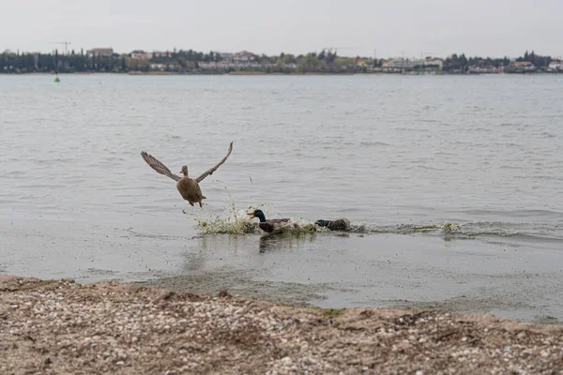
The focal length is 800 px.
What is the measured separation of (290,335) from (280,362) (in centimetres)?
72

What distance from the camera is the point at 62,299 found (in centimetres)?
1034

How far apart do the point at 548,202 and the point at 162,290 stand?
45.4 feet

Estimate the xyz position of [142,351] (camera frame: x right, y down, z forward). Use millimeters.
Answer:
(-1457, 1712, 8383)

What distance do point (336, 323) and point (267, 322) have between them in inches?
30.9

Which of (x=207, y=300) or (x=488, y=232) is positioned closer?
(x=207, y=300)

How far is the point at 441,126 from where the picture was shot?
5175 centimetres

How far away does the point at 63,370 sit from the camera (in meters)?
8.00

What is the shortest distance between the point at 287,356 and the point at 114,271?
590 centimetres

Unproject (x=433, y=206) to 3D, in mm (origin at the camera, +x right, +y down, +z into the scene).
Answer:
(3911, 493, 20562)

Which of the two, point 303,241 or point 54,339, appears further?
point 303,241

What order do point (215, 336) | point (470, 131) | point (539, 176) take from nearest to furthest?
point (215, 336) < point (539, 176) < point (470, 131)

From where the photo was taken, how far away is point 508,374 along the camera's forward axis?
7.63 meters

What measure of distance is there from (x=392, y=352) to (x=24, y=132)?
41.5 meters

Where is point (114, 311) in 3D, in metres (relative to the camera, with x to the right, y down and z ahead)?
(-2.03, 1.50, 9.70)

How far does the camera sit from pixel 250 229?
1706 cm

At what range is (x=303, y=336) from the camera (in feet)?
28.5

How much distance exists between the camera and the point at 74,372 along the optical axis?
7.96 metres

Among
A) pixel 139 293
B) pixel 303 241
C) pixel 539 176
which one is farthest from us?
pixel 539 176

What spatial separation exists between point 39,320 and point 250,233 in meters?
7.89

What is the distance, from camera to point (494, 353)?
809cm

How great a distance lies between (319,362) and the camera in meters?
7.96

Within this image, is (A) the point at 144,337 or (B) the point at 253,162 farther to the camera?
(B) the point at 253,162
